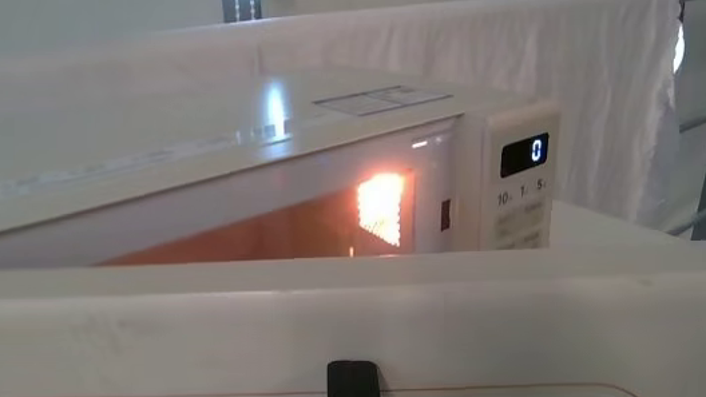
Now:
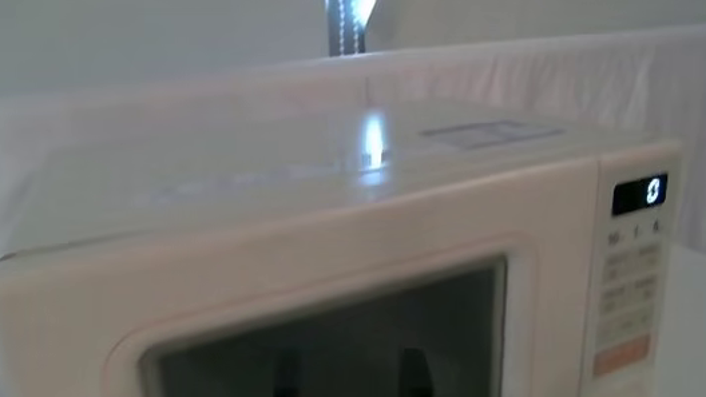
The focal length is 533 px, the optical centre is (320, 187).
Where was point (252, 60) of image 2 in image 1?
[141, 30]
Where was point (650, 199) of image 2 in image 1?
[534, 159]
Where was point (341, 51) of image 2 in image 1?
[237, 16]
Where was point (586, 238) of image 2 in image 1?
[476, 200]
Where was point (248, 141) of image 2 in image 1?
[131, 117]
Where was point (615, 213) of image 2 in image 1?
[504, 174]
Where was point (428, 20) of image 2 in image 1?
out of view
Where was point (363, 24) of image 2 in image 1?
out of view
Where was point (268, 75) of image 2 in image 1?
[154, 45]
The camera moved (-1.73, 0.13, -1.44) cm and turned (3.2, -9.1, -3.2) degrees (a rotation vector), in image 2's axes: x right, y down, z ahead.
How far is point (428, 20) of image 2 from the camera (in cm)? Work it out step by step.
Same point in image 1: out of view, so can't triangulate
Estimated depth ≈ 94.3 cm
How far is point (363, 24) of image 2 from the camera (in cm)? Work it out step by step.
Same point in image 1: out of view, so can't triangulate
Estimated depth ≈ 88.9 cm
